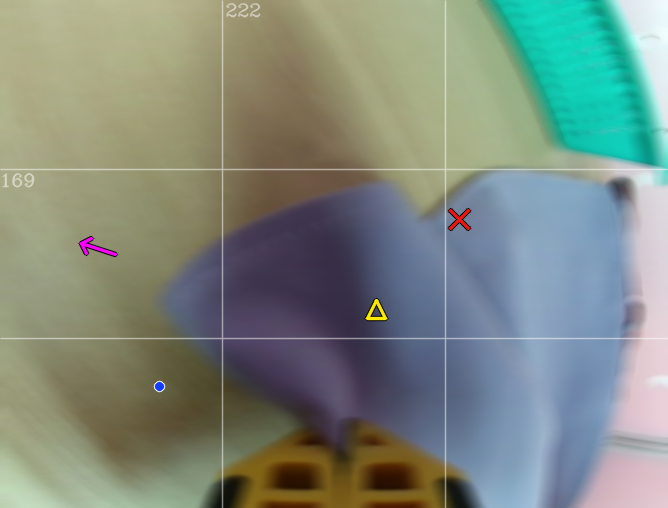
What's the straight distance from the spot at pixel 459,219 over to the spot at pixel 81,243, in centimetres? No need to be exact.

15

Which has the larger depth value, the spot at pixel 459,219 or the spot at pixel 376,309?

spot at pixel 459,219

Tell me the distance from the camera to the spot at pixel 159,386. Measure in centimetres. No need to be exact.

9

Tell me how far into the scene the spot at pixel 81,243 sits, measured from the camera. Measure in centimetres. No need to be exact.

8

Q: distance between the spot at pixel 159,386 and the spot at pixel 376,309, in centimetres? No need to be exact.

8

